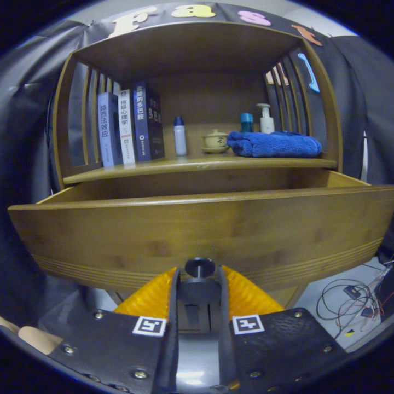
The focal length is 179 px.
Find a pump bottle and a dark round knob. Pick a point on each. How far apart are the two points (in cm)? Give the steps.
Pump bottle: pixel (266, 120), depth ~ 50.2 cm
Dark round knob: pixel (200, 266), depth ~ 15.2 cm
Gap across the image ~ 43.9 cm
Depth gap = 50.2 - 15.2 = 35.0 cm
Straight-line distance = sqrt(gap across the image**2 + depth gap**2) = sqrt(43.9**2 + 35.0**2) = 56.1 cm
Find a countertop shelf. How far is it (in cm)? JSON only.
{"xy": [197, 163], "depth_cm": 28.4}
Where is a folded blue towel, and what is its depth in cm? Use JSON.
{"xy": [275, 145], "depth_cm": 31.3}
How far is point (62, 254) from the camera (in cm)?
16.4
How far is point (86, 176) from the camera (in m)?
0.294
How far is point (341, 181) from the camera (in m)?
0.246
